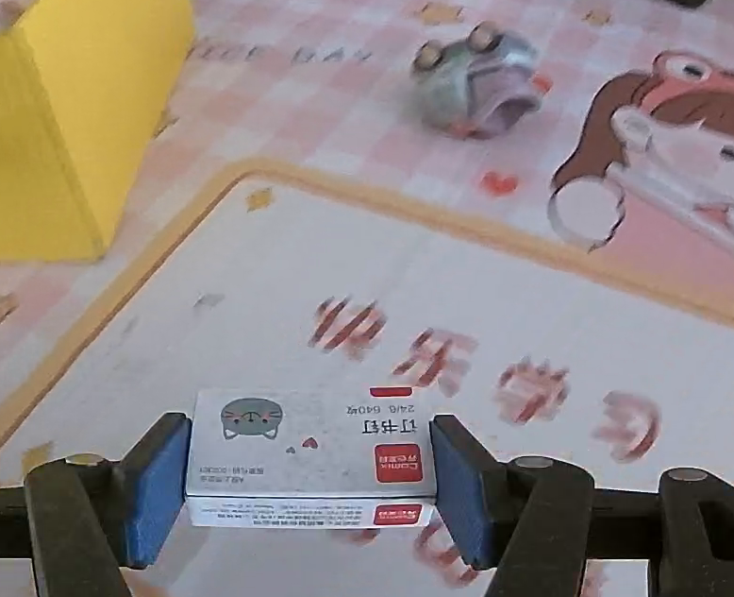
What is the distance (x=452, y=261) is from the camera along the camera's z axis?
0.291 m

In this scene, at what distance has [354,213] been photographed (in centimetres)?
31.2

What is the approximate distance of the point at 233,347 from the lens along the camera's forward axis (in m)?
0.267

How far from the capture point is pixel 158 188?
0.330m

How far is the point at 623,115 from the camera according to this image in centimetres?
35.6

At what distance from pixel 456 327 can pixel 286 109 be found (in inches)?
6.70

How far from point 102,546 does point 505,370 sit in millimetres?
200

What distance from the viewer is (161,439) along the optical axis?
12.2cm

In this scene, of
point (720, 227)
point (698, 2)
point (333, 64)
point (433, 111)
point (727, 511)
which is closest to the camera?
point (727, 511)

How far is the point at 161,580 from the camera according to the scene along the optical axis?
0.675 ft

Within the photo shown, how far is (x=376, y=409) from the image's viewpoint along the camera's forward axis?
144 mm

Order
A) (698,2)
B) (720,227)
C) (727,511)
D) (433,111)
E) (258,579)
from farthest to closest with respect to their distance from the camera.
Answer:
(698,2), (433,111), (720,227), (258,579), (727,511)

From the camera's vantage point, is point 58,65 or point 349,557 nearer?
point 349,557

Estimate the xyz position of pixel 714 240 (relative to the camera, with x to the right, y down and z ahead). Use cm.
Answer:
(15.9, -2.4, 29.3)

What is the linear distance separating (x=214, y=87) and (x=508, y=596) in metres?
0.372

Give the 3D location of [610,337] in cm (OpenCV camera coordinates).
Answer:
(9.5, 1.6, 26.2)

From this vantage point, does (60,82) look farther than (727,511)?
Yes

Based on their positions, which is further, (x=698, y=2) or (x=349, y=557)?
(x=698, y=2)

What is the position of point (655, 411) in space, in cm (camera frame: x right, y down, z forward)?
(10.5, 4.1, 24.0)

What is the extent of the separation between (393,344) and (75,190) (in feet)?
0.465

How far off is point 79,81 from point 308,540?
0.200 meters

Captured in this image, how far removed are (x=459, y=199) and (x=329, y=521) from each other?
0.686 ft

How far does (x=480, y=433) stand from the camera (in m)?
0.239
